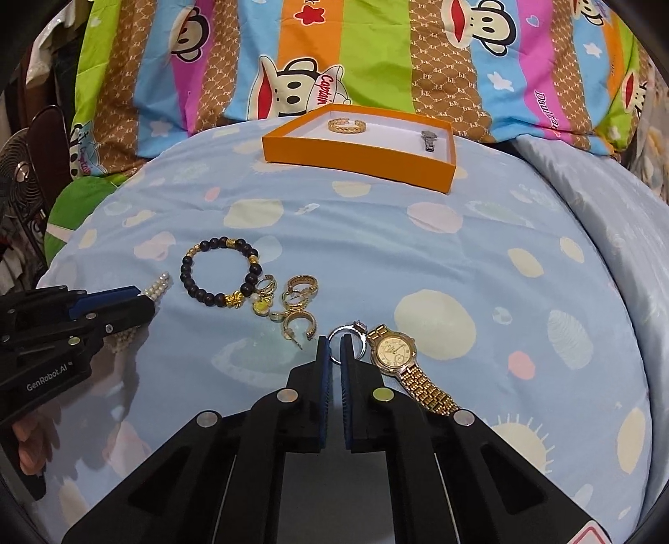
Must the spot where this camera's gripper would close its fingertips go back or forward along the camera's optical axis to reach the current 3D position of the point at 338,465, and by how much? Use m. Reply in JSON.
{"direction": "back", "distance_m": 0.038}

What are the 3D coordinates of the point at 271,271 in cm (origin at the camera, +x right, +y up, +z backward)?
(-4.1, 0.6, -16.2)

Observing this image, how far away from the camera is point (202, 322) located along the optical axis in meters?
0.14

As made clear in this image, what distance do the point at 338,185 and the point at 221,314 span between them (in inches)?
6.09

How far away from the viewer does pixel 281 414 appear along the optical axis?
69 mm

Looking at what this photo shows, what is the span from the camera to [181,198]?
233 mm

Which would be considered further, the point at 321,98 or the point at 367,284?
the point at 321,98

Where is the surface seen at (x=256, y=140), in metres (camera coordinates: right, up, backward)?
(-0.115, 0.205, -0.325)

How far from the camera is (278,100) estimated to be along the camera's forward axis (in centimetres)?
42.3

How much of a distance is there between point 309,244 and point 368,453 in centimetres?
13.4

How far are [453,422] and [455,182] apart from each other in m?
0.25

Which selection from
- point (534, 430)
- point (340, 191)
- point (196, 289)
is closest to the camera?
point (534, 430)

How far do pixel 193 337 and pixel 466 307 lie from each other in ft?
0.53

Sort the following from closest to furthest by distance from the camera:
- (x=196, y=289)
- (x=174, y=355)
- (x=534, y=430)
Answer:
1. (x=534, y=430)
2. (x=174, y=355)
3. (x=196, y=289)

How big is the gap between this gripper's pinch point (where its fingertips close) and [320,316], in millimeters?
22

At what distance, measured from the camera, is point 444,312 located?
0.456 ft

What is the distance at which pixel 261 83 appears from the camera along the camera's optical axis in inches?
16.36

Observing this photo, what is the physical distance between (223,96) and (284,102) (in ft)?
0.58

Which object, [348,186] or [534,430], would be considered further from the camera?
[348,186]

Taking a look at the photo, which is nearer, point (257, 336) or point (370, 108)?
point (257, 336)

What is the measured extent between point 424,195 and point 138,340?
0.843 ft

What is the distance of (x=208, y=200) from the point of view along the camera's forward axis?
224 mm

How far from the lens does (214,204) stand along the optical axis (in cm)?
21.9

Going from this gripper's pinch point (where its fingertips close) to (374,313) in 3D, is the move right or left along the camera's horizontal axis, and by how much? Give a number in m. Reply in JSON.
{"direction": "right", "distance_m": 0.020}

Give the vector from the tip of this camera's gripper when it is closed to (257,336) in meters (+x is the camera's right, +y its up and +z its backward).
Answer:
(-0.043, 0.007, -0.003)

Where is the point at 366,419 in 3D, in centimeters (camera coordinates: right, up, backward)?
(1.0, -4.2, -7.1)

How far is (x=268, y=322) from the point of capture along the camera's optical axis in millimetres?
138
